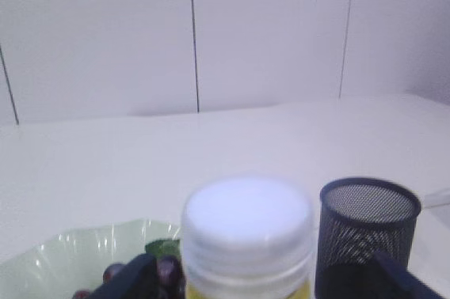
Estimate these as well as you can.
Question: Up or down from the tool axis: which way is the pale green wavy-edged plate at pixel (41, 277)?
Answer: down

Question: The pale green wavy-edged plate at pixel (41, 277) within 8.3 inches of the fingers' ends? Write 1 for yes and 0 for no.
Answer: 0

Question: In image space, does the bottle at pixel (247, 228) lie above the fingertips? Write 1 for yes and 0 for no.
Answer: 1

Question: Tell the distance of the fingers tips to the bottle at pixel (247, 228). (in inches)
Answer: roughly 1.2 inches

